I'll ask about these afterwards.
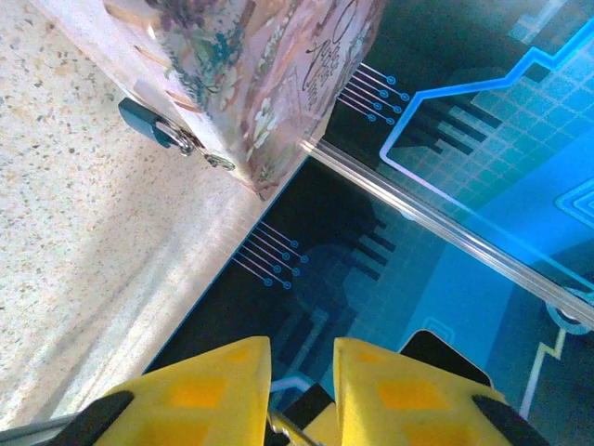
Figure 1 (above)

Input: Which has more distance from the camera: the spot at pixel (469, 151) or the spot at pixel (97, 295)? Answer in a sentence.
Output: For the spot at pixel (97, 295) versus the spot at pixel (469, 151), the deeper object is the spot at pixel (469, 151).
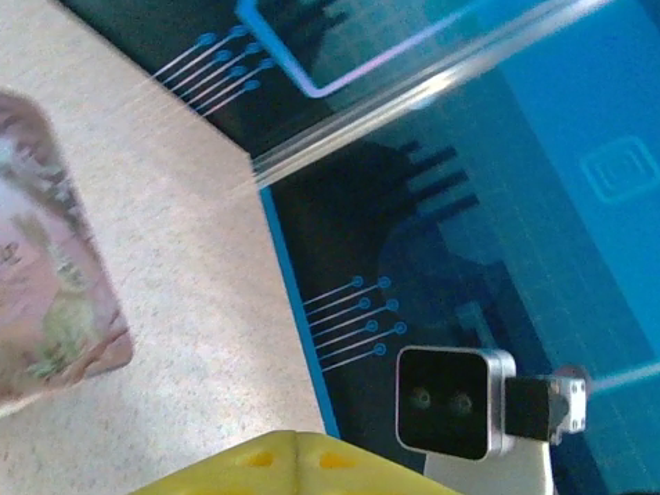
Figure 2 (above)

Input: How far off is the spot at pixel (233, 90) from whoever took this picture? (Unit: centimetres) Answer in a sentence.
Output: The spot at pixel (233, 90) appears at a camera distance of 78.5 cm.
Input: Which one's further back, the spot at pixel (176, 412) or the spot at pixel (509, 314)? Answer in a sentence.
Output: Comparing how far the spot at pixel (176, 412) and the spot at pixel (509, 314) are from the camera, the farther is the spot at pixel (509, 314).
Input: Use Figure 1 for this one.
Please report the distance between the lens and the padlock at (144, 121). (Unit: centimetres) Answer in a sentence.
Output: The distance from the camera to the padlock at (144, 121) is 18.6 cm.
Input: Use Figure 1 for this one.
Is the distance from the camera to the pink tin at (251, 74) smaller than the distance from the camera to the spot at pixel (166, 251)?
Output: Yes
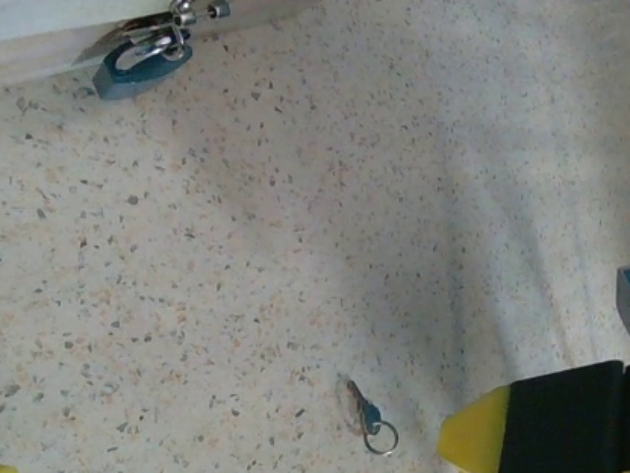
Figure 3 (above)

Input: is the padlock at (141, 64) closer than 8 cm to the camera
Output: No
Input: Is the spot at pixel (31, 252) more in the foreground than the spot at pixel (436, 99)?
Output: Yes
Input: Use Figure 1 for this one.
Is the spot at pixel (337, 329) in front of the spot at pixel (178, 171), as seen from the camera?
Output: No
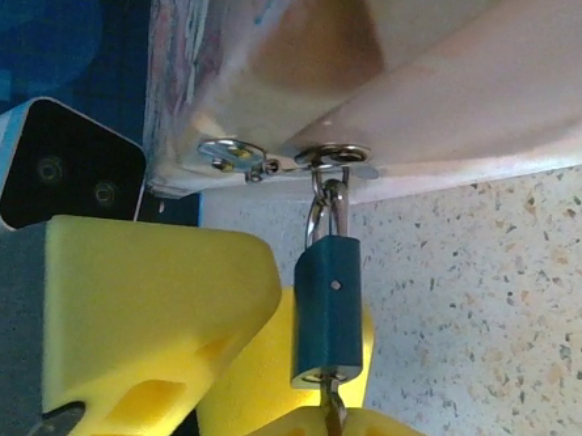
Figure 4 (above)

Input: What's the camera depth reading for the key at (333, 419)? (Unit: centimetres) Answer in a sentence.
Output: The key at (333, 419) lies at roughly 8.4 cm from the camera.
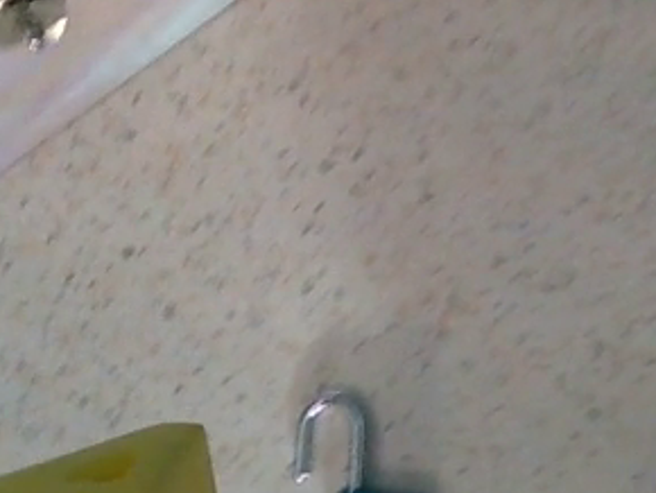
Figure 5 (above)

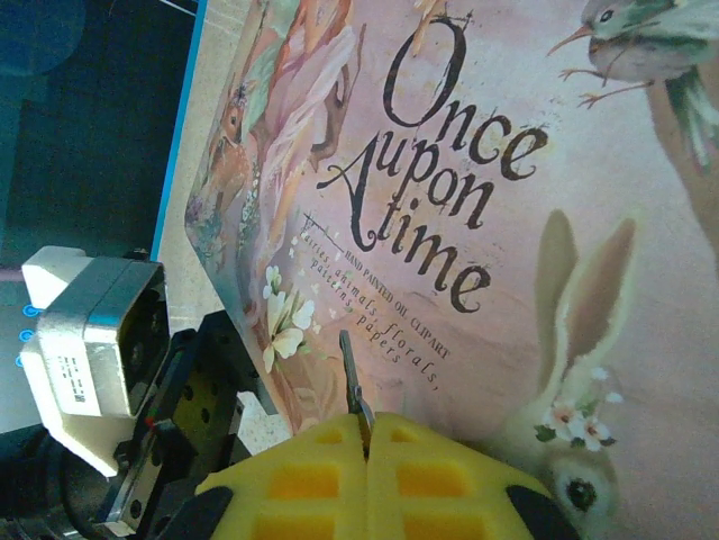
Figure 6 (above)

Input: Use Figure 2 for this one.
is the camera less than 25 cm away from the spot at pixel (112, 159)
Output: No
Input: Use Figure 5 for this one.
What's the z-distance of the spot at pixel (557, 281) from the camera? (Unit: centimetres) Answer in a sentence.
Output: Seen from the camera, the spot at pixel (557, 281) lies at a depth of 22.3 cm.
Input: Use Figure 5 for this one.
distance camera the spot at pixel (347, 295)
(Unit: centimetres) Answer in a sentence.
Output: The depth of the spot at pixel (347, 295) is 24.8 cm.
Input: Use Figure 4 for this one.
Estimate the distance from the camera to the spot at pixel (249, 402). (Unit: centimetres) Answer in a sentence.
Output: The distance from the camera to the spot at pixel (249, 402) is 12.0 cm.
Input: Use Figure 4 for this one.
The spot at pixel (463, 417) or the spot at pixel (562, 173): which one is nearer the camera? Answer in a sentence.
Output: Of the spot at pixel (463, 417) and the spot at pixel (562, 173), the camera is closer to the spot at pixel (562, 173).
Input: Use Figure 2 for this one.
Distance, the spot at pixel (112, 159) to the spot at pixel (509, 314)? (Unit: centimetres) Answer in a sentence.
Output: The spot at pixel (112, 159) and the spot at pixel (509, 314) sit about 53.4 cm from each other.
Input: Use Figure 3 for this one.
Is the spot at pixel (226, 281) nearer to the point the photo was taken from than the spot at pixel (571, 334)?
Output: Yes
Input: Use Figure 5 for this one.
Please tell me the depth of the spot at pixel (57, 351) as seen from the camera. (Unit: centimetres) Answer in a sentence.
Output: Looking through the camera, the spot at pixel (57, 351) is about 29.0 cm away.
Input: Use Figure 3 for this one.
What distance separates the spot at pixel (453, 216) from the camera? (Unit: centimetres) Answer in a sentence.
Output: From the lens, the spot at pixel (453, 216) is about 33.5 cm away.
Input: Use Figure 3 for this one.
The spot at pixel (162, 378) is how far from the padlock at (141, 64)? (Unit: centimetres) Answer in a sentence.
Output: Measured point to point, the padlock at (141, 64) and the spot at pixel (162, 378) are 10.3 cm apart.
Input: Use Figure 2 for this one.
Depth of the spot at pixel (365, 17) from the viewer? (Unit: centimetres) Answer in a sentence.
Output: The spot at pixel (365, 17) lies at roughly 74.8 cm from the camera.
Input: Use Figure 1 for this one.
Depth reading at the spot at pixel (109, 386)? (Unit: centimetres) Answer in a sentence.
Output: The z-distance from the camera to the spot at pixel (109, 386) is 51.1 cm.
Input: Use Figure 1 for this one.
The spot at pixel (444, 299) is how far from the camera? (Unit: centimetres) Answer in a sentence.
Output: The range from the camera to the spot at pixel (444, 299) is 85.2 cm.
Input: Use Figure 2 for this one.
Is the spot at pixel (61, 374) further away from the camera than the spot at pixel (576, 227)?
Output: No
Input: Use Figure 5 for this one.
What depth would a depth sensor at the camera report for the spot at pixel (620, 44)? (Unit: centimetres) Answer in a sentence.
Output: The depth of the spot at pixel (620, 44) is 21.9 cm.
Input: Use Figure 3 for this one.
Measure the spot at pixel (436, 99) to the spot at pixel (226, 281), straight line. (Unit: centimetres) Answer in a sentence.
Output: The 3D distance between the spot at pixel (436, 99) and the spot at pixel (226, 281) comes to 17.5 cm.
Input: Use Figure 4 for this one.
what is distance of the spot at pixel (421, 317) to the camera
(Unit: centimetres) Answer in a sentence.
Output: Along the camera's viewing axis, the spot at pixel (421, 317) is 16.8 cm out.
